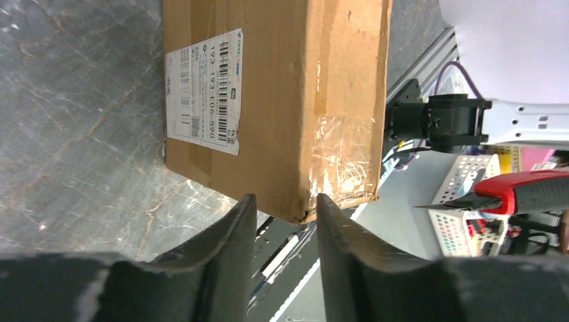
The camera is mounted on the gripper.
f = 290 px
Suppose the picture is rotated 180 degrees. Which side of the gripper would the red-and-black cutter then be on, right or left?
Left.
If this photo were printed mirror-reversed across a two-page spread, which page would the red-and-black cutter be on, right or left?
Left.
